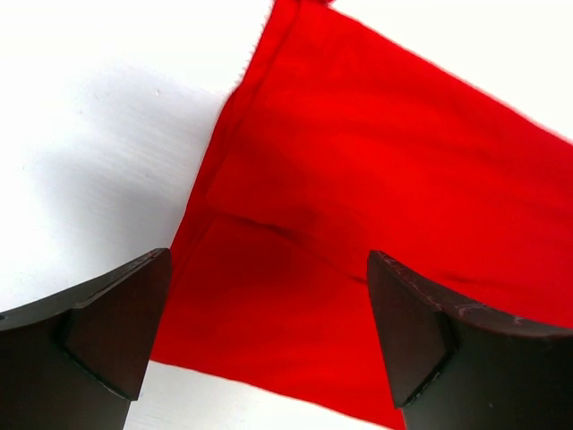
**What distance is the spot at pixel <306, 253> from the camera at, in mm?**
219mm

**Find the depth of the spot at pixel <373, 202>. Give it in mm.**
208mm

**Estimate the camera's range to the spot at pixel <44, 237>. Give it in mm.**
203mm

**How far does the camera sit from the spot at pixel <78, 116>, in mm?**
184mm

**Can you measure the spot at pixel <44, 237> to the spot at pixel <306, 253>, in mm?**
155mm

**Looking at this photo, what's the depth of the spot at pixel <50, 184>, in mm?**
193mm

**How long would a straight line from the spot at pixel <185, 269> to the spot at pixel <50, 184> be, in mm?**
89mm

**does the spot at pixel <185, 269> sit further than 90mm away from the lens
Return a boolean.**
true

